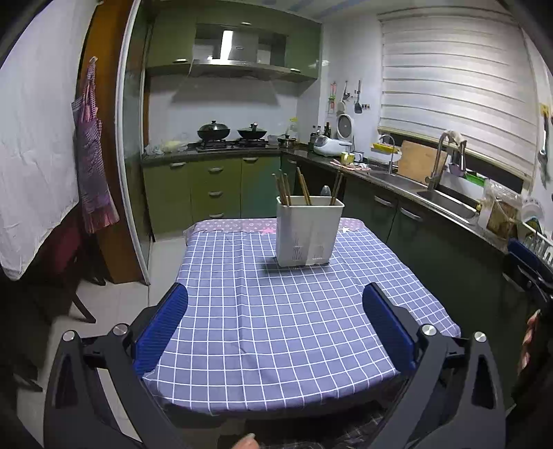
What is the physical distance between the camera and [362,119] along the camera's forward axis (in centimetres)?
167.8

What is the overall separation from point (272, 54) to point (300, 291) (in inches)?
102.06

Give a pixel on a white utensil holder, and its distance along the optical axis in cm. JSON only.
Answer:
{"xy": [308, 230], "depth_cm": 47.0}

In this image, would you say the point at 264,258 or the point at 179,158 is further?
the point at 179,158

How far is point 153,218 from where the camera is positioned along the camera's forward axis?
68.87 inches

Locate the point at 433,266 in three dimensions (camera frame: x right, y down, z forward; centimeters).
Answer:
(75.5, 18.8, 78.5)

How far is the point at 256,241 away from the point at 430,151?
1.427 metres

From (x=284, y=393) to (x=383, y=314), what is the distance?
9.88 inches

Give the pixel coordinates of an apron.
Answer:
(92, 155)

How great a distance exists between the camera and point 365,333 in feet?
1.094

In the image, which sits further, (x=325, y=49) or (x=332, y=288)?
(x=325, y=49)

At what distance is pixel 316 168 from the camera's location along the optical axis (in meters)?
1.541

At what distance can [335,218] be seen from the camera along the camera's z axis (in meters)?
0.469

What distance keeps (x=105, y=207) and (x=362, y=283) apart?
4.517 ft

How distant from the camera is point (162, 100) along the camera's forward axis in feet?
5.600

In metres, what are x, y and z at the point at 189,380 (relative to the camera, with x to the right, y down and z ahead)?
(-0.126, 0.229, 0.236)

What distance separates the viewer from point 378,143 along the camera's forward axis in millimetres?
1598

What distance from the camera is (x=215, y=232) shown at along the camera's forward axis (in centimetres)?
64.4

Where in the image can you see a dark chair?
(69,259)

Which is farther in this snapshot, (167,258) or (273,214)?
(273,214)

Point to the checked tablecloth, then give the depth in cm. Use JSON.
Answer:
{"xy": [277, 311], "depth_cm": 38.7}
